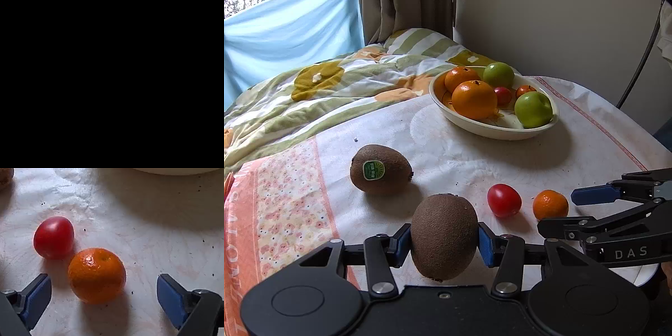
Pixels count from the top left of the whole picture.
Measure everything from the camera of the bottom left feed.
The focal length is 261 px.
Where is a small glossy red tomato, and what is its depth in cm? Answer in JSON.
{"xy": [53, 237], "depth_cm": 18.7}
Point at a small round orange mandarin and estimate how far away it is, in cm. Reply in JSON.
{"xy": [97, 274], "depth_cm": 15.5}
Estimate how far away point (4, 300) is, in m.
0.09
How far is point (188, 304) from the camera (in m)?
0.09
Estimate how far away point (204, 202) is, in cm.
20.4
